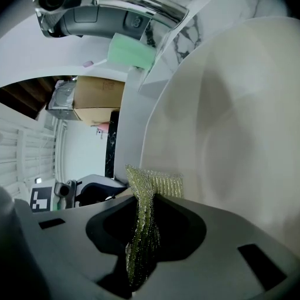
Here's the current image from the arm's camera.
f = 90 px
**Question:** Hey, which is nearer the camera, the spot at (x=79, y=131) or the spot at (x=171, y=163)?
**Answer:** spot at (x=171, y=163)

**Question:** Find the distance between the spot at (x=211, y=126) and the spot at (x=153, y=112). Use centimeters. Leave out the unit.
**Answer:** 10.2

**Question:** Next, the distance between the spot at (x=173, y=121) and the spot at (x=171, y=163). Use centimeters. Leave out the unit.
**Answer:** 6.9

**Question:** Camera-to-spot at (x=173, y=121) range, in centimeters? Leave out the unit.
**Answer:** 14.4

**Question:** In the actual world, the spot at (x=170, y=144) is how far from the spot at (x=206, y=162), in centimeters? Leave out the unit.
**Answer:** 6.7

